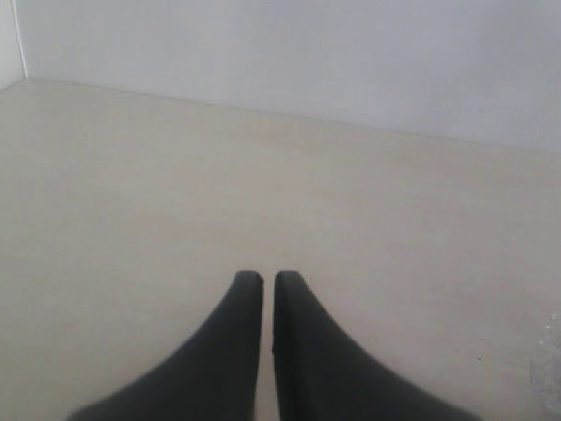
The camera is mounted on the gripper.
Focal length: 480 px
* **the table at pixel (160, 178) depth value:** 54.6 cm
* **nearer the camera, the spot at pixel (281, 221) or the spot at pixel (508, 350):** The spot at pixel (508, 350)
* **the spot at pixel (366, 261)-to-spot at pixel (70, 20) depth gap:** 23.1 cm
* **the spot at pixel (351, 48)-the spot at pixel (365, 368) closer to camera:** The spot at pixel (365, 368)
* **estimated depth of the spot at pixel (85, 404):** 31.2 cm
